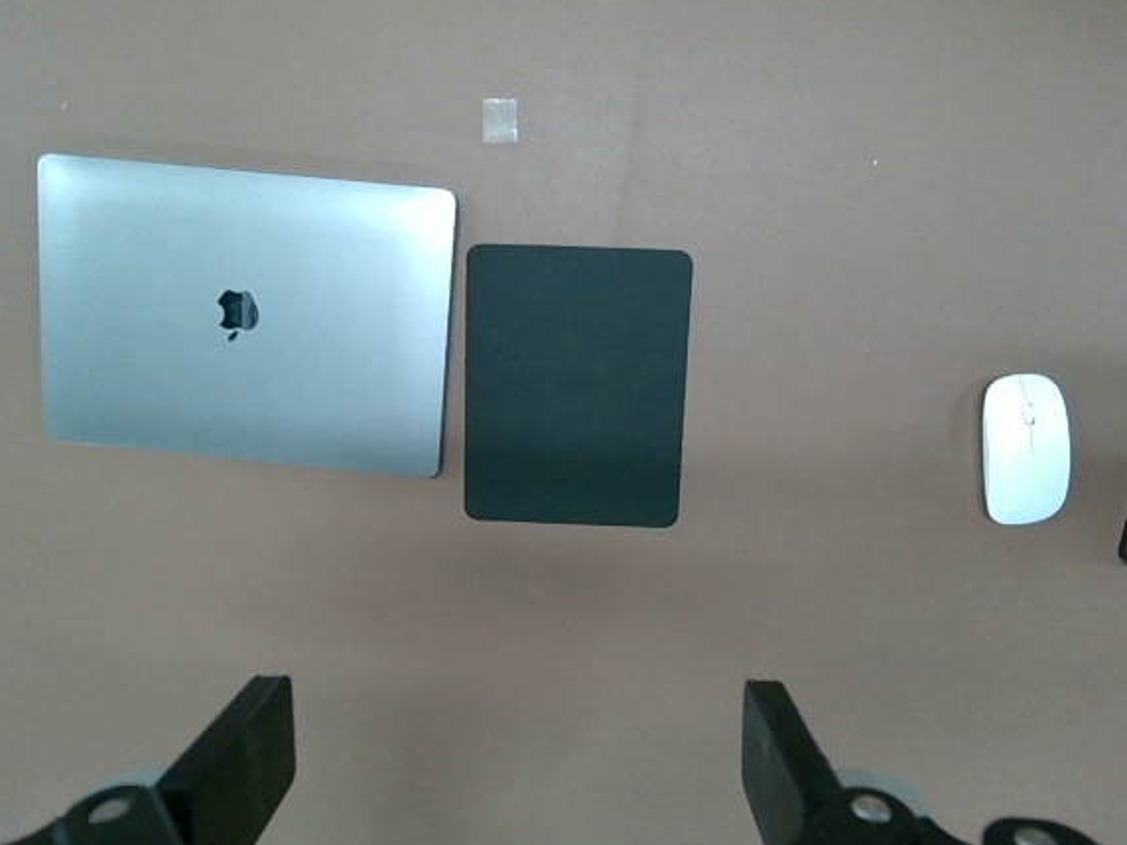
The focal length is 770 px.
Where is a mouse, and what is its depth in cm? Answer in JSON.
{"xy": [1027, 450], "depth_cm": 54.2}
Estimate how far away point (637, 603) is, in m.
0.592
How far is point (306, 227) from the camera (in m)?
0.542
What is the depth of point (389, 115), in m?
0.538
